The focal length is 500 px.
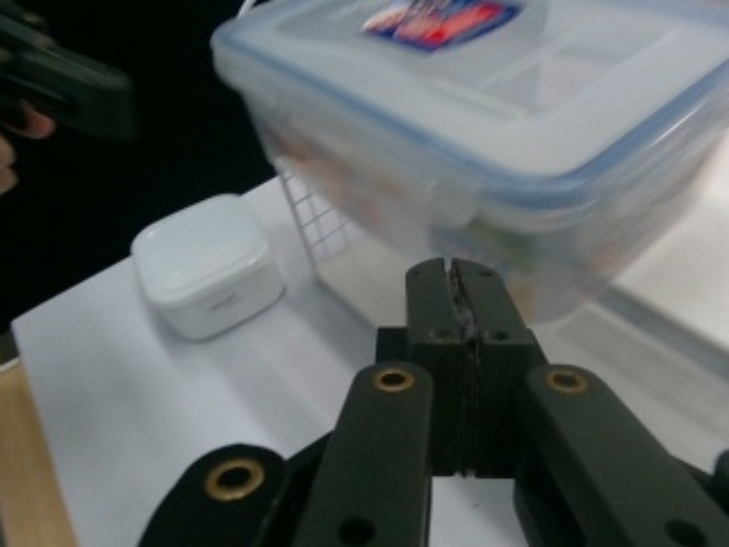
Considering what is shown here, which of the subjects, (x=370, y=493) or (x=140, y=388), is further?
(x=140, y=388)

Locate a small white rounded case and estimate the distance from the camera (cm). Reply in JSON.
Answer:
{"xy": [206, 260], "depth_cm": 44.4}

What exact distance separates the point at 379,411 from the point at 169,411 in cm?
40.0

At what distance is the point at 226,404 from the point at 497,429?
1.214 ft

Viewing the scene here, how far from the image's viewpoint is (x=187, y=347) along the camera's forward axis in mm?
464

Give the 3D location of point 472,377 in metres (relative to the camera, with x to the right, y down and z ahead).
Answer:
(0.017, 0.017, 0.078)

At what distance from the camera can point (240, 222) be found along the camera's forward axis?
476mm

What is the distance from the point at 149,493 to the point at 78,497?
0.180 feet

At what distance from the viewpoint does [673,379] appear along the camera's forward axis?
12.96 inches

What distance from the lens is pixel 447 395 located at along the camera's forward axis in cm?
7.8

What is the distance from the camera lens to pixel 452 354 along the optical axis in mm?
78

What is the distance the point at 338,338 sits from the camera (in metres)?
0.437

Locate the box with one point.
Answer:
(506, 103)

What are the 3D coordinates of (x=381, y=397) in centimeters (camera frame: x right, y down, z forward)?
(0.2, 1.7, 6.8)

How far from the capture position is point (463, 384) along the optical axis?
7.8cm

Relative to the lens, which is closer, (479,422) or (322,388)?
(479,422)

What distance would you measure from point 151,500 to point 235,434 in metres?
0.070

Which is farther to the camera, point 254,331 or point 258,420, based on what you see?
point 254,331

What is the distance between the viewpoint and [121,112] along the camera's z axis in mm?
213
